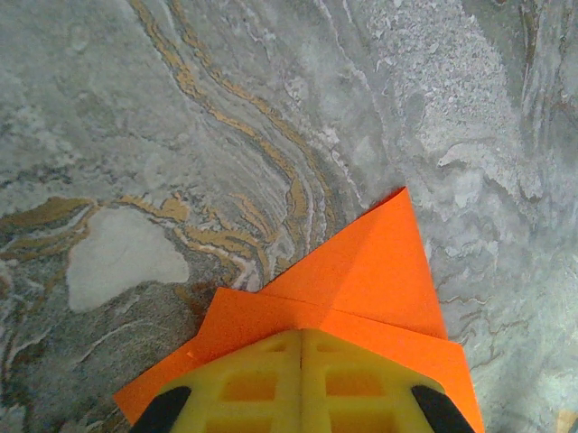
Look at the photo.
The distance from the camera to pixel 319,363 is 72 mm.
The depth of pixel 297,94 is 85 mm.
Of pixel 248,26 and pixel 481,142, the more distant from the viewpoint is pixel 481,142.
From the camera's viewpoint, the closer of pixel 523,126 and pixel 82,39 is pixel 82,39.
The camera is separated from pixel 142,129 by 64 mm.
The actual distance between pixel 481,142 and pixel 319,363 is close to 124 mm.
